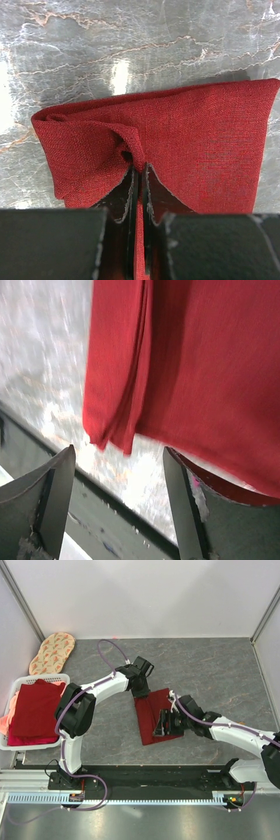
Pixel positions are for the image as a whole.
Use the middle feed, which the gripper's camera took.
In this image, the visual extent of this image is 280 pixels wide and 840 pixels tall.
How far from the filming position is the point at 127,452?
0.222 metres

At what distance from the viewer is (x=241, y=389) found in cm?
15.5

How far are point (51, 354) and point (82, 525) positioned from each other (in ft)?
0.771

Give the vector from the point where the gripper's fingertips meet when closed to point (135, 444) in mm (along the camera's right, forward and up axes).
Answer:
(9, 76, -3)

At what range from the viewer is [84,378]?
232mm

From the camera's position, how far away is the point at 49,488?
0.301 ft

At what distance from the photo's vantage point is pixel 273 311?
0.444 feet

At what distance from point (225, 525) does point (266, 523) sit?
1.5 cm

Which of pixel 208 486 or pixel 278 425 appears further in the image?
pixel 278 425

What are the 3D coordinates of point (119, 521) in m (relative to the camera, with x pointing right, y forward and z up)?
(-0.025, 0.271, -0.122)

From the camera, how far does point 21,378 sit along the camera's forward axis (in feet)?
0.968

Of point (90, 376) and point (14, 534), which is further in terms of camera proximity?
point (90, 376)

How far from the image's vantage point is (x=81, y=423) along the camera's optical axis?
25.6 cm

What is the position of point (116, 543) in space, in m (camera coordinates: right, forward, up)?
(-0.030, 0.286, -0.157)

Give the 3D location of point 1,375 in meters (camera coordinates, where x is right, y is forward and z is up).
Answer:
(-0.206, 0.322, 0.066)

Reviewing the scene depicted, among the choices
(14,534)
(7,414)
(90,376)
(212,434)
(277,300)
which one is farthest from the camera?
(7,414)

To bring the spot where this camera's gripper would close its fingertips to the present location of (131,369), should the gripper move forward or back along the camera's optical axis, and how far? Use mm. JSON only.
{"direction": "forward", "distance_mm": 40}

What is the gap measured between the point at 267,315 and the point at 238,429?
0.072 m

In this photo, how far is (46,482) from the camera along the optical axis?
0.090 m

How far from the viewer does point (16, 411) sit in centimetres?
32.8

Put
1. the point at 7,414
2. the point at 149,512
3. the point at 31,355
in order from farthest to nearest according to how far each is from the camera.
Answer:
the point at 7,414, the point at 31,355, the point at 149,512

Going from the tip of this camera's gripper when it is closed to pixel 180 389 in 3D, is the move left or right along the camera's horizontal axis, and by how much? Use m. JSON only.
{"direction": "right", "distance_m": 0.044}

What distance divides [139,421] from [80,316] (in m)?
0.114

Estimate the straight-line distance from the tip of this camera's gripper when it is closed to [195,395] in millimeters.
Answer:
70

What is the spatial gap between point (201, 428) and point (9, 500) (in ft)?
0.460

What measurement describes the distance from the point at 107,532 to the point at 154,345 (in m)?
0.237
